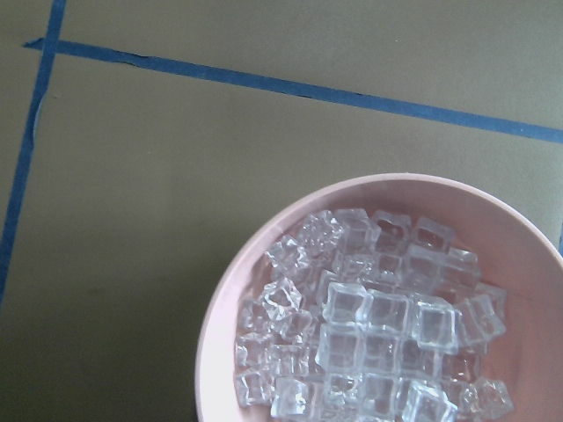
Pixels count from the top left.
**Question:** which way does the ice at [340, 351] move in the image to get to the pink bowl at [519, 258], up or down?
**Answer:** up

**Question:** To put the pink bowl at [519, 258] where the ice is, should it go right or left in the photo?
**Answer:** left

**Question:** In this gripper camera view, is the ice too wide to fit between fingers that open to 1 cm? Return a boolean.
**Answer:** true

